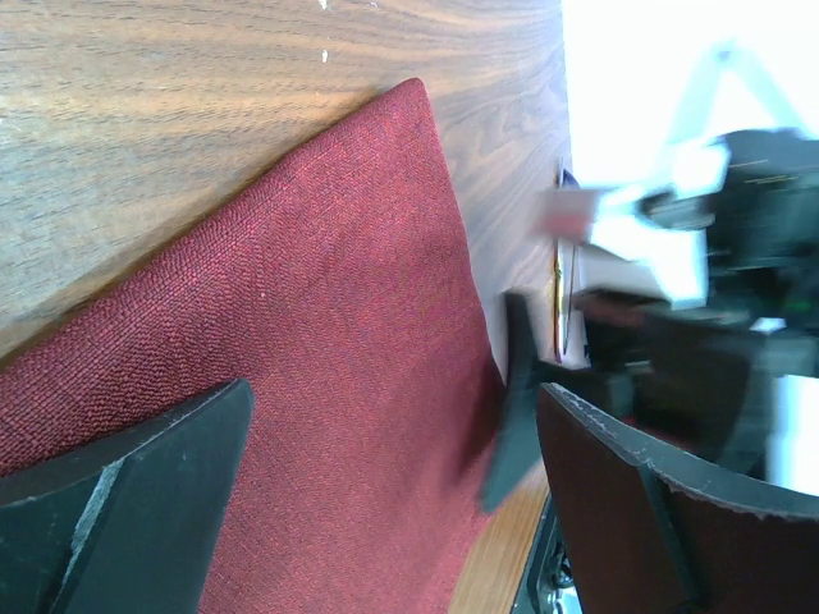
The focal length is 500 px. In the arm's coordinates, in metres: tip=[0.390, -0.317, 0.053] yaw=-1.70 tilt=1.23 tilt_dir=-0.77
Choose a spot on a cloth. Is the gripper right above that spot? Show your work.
Cloth: pixel (323, 288)
Where the gripper would land: (289, 383)
Offset right in the picture ≈ 0.016 m
Offset up in the picture ≈ 0.033 m
Picture right, in the arm's axes = (cos(yaw), sin(yaw)) = (cos(-1.70), sin(-1.70)) = (-0.129, -0.992)
Picture up, in the arm's axes = (-sin(yaw), cos(yaw)) = (0.992, -0.129)
Move = offset right * picture right + offset up * picture up = 0.016 * (-0.129, -0.992) + 0.033 * (0.992, -0.129) = (0.031, -0.020) m
Target = tip + move = (0.390, -0.317) + (0.031, -0.020) = (0.421, -0.337) m
Length of the move = sqrt(0.031^2 + (-0.020)^2) = 0.037 m
Lined up (within 0.02 m)? 0.037 >= 0.02, so no
